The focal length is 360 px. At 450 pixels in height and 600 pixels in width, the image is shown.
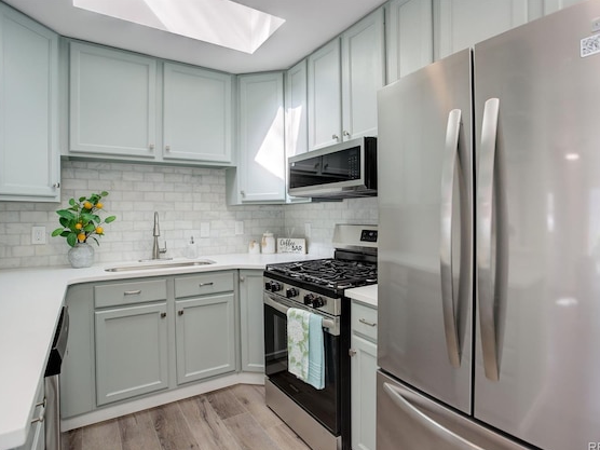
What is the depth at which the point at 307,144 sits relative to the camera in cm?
266

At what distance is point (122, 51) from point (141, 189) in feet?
3.29

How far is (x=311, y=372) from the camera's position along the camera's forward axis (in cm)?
192

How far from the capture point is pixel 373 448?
5.31 ft

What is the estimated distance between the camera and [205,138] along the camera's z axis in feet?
9.51

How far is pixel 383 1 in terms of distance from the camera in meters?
1.97

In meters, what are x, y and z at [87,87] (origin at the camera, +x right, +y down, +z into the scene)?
(-1.42, -0.92, 2.48)

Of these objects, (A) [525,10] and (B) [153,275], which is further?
(B) [153,275]

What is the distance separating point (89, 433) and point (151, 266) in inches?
42.9

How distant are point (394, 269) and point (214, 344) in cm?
178

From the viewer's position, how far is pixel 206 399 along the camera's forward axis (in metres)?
2.55

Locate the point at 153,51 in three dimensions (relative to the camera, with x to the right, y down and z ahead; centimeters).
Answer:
(-103, -123, 260)

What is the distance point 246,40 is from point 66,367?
2.39 m

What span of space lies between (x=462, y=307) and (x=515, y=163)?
435mm

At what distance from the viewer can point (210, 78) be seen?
290 cm

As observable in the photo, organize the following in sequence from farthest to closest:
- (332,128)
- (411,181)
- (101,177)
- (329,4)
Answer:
(101,177)
(332,128)
(329,4)
(411,181)

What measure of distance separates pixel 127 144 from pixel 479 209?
2.44 meters

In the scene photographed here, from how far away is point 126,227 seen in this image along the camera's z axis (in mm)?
2894

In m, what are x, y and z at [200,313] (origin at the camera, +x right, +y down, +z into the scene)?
(-0.70, 0.63, 2.59)

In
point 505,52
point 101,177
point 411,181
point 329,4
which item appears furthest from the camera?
point 101,177

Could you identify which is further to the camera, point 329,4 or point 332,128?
point 332,128

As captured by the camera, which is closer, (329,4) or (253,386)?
(329,4)

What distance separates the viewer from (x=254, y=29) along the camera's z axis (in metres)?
2.53
